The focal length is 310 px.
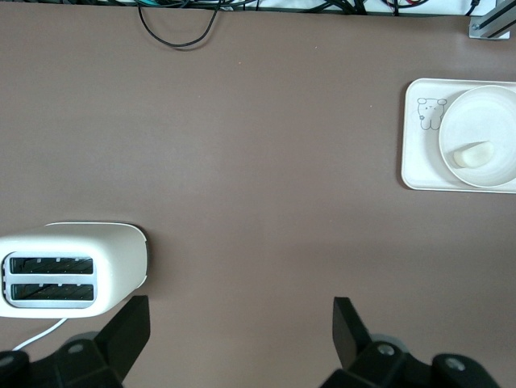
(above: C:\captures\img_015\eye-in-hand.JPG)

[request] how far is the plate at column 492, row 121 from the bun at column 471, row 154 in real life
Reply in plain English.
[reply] 3.6 in or so.
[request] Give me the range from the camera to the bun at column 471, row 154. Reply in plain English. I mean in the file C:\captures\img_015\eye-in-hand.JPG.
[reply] Roughly 23.5 in from the viewpoint.
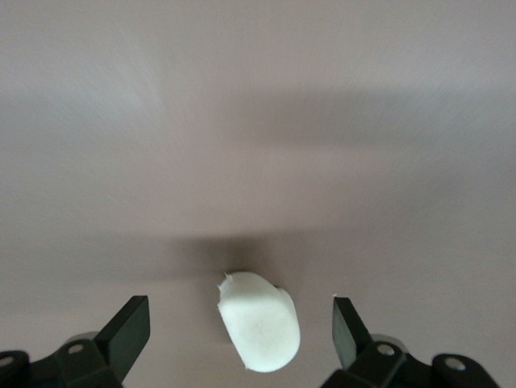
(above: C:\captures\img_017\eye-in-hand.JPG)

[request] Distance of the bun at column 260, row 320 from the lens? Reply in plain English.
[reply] Somewhere near 7.2 in.
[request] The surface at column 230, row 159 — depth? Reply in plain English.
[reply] I'd say 7.3 in.
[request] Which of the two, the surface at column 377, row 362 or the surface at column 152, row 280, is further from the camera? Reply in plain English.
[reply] The surface at column 152, row 280 sits farther back.
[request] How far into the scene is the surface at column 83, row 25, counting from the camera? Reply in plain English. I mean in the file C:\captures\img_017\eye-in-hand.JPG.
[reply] Approximately 6.4 in.
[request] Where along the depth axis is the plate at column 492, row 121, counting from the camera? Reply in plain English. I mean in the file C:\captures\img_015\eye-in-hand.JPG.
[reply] Roughly 24.4 in.
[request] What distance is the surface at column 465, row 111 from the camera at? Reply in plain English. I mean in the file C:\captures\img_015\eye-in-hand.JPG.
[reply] It's 24.5 in away.
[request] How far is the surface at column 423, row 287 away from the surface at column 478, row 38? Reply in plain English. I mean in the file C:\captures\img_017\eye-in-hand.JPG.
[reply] roughly 6.2 in
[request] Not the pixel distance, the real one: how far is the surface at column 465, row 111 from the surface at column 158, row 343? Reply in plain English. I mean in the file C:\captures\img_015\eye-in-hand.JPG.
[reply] Roughly 31.0 in.
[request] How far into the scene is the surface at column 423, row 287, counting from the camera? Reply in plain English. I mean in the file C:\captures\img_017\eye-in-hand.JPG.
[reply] Estimated at 8.6 in.
